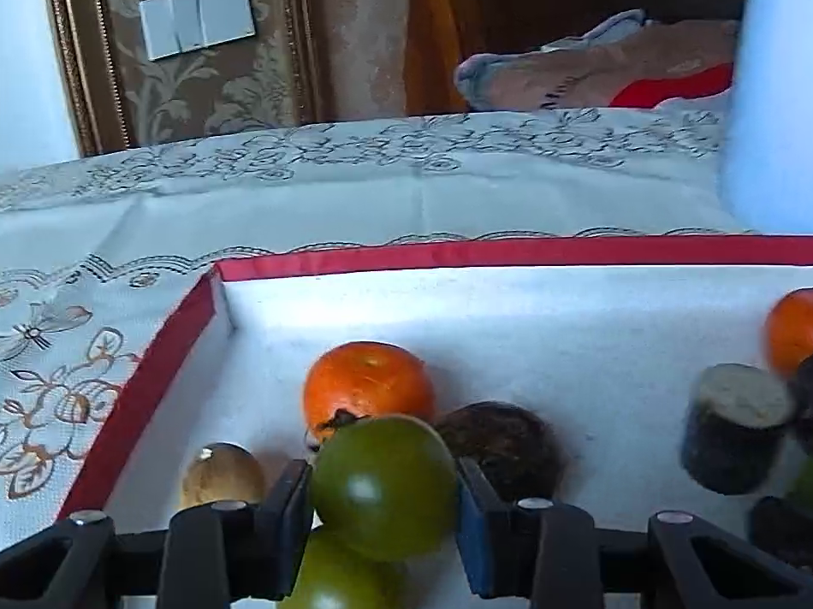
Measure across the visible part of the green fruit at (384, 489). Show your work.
Real span ≈ 3.2 cm
Edge pixels: (377, 417), (392, 563)
Span in the image = sqrt((392 - 377)^2 + (563 - 417)^2) = 147 px
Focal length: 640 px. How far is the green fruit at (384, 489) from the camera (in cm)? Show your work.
Distance from the camera = focal length * real span / span in the image = 640 * 3.2 / 147 = 13.9 cm
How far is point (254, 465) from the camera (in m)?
0.19
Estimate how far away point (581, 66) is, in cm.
102.6
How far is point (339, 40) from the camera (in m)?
1.07
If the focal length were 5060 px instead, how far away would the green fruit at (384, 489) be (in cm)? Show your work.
Distance from the camera = focal length * real span / span in the image = 5060 * 3.2 / 147 = 110.1 cm
